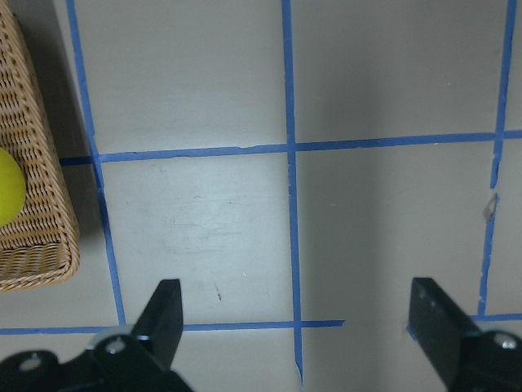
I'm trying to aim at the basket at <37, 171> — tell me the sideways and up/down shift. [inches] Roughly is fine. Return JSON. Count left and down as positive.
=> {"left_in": 11, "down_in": 0}
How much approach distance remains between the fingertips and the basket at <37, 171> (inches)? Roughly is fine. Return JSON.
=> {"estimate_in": 12}
